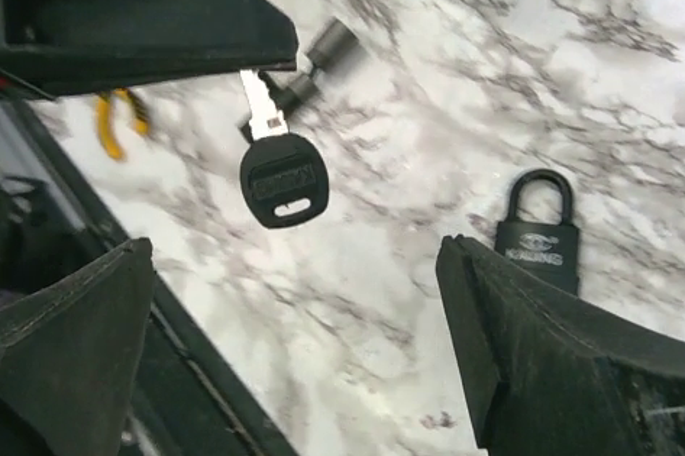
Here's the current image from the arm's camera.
> Relative to the black padlock, is the camera's pointing error a rightward one?
no
> If a tracker's offset is estimated x minus true x (rightward positive), and it put the estimate on the key at (283, 181) when the truth was the black padlock, is the offset negative or positive?
negative
> A gripper starting at the camera moves straight at a fixed speed. Which of the key at (283, 181) or the black padlock takes less time to reach?
the key
